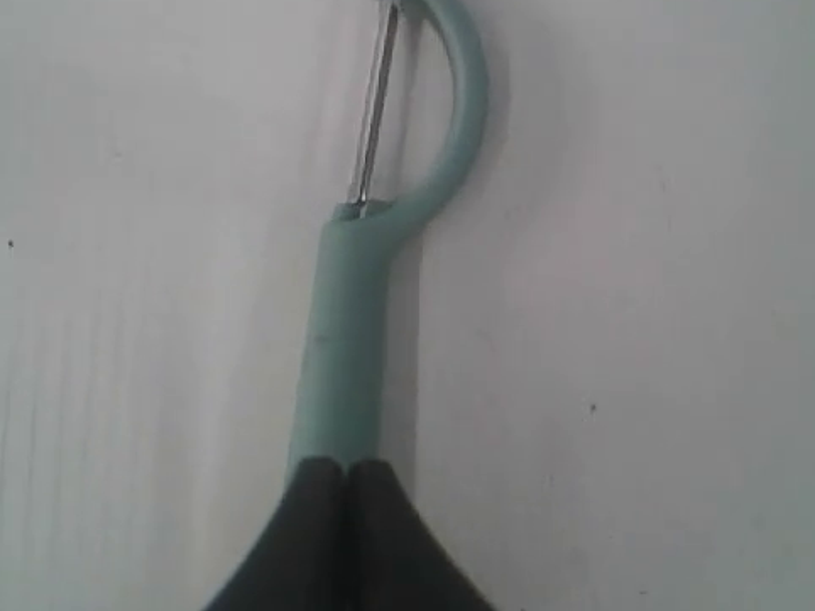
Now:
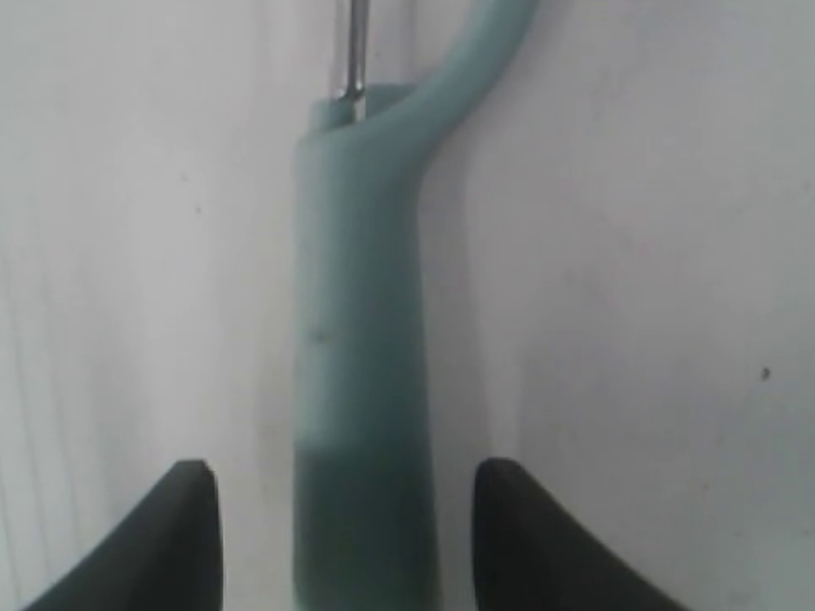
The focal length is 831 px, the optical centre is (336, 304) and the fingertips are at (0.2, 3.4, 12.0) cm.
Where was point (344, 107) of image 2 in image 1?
[354, 209]
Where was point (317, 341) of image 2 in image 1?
[322, 342]
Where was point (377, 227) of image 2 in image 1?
[366, 281]
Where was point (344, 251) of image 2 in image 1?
[344, 292]
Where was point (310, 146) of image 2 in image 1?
[332, 227]
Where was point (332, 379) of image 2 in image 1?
[324, 367]
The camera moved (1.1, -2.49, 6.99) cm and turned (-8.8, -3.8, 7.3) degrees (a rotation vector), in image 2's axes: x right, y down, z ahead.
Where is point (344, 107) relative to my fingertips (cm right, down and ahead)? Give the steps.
Match in image 1: (354, 209)
Lens distortion: small
Without the rotation = (354, 209) rotated by (8.8, 3.8, -7.3) degrees = (390, 71)
Disparity in x = 390 - 344 = 46 px
Pixels from centre = 390 - 336 = 54 px
Depth = (focal length * move right - pixels from centre * move ahead) / disparity = (831 * 1.1 - 54 * 6.99) / 46 = (914.1 - 377.46) / 46 = 536.64 / 46 = 11.7 cm
Right of the camera = (x - centre x) * depth / focal length = (344 - 336) * 11.7 / 831 = 0.1 cm
Down from the camera = (y - centre y) * depth / focal length = (107 - 304) * 11.7 / 831 = -2.8 cm
Offset = (right, down, depth) - fingertips = (0.1, -2.8, 11.7) - (0.2, 3.4, 12.0) = (-0.1, -6.2, -0.3) cm
Would closing now pinch that exact spot? no
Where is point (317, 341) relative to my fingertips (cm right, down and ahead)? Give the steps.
Match in image 1: (322, 342)
Lens distortion: small
Without the rotation = (322, 342) rotated by (8.8, 3.8, -7.3) degrees = (374, 212)
Disparity in y = 212 - 341 = -129 px
Pixels from centre = 212 - 304 = -92 px
Depth = (focal length * move down - pixels from centre * move ahead) / disparity = (831 * (-2.49) - (-92) * 6.99) / (-129) = (-2069.19 - (-643.08)) / (-129) = -1426.11 / (-129) = 11.1 cm
Right of the camera = (x - centre x) * depth / focal length = (317 - 336) * 11.1 / 831 = -0.3 cm
Down from the camera = (y - centre y) * depth / focal length = (341 - 304) * 11.1 / 831 = 0.5 cm
Offset = (right, down, depth) - fingertips = (-0.3, 0.5, 11.1) - (0.2, 3.4, 12.0) = (-0.5, -2.9, -0.9) cm
Would closing now pinch that exact spot? no
